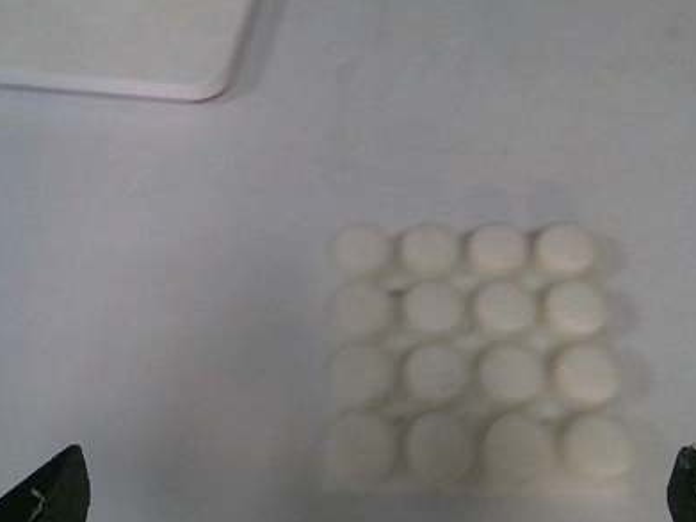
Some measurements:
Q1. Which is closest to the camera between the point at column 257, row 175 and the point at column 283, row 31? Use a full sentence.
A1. Comparing how far the point at column 257, row 175 and the point at column 283, row 31 are from the camera, the nearer is the point at column 257, row 175.

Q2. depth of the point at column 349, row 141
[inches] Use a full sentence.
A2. From the viewpoint of this photo, the point at column 349, row 141 is 15.4 inches away.

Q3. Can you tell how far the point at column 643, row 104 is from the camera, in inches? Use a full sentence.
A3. The point at column 643, row 104 appears at a camera distance of 15.9 inches.

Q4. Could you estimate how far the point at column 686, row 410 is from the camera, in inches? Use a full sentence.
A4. In this image, the depth of the point at column 686, row 410 is roughly 12.0 inches.

